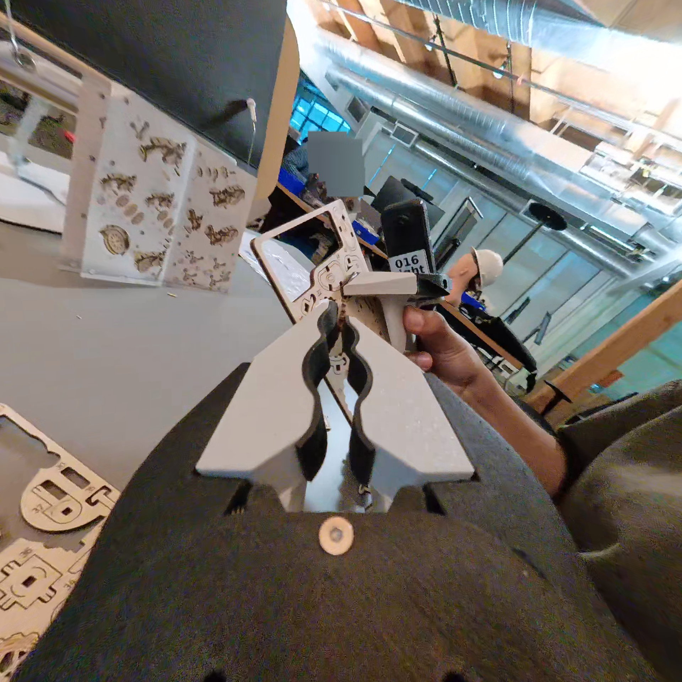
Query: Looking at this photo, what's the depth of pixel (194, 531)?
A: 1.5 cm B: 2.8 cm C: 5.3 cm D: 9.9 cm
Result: C
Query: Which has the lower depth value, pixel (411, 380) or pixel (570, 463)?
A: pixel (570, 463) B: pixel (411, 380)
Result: B
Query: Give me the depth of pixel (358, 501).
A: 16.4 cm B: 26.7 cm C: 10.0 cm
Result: B
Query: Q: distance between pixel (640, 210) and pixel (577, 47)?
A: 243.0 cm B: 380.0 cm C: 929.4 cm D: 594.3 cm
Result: A
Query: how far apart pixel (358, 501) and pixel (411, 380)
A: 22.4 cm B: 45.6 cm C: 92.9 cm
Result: A
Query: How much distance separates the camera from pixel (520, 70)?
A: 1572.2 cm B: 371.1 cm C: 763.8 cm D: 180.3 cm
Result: B
